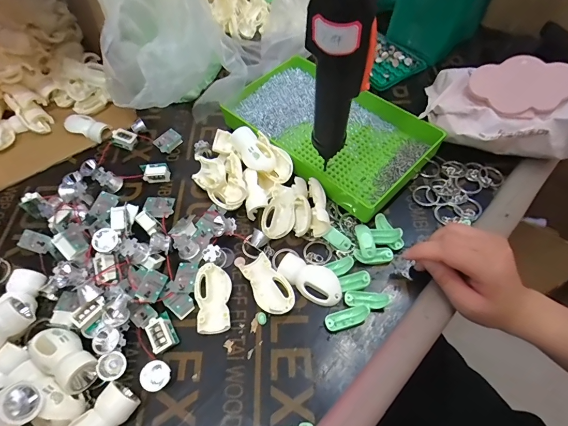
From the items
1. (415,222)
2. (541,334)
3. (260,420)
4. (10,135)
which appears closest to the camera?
(260,420)

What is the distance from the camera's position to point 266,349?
1.037 feet

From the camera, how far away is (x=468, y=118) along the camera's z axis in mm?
390

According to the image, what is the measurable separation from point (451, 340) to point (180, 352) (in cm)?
39.6

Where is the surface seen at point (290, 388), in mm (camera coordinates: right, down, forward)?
(6, 151, 297)

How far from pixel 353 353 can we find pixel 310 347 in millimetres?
39

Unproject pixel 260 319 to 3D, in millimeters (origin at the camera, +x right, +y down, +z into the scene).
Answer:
(-22, 101, 327)

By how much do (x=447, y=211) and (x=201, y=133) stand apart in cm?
32.6

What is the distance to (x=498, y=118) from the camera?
0.391 m

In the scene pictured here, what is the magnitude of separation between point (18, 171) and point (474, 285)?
21.33 inches

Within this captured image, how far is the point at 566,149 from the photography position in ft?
1.210

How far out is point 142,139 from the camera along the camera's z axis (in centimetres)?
47.5

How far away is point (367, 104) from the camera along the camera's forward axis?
456mm

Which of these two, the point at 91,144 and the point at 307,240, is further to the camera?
the point at 91,144

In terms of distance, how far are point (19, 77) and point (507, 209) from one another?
0.633 m

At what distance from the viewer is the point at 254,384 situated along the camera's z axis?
0.300 metres

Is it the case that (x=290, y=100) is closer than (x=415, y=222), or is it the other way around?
(x=415, y=222)

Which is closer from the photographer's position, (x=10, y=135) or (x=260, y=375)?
(x=260, y=375)

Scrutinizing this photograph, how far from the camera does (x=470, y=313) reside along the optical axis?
12.06 inches

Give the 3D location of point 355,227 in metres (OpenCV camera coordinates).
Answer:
(0.077, 0.016, 0.371)

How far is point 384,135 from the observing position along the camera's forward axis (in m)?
0.439

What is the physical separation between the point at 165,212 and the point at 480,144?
0.372 metres

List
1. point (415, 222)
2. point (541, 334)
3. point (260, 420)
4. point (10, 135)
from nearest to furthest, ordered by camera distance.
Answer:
point (260, 420), point (541, 334), point (415, 222), point (10, 135)
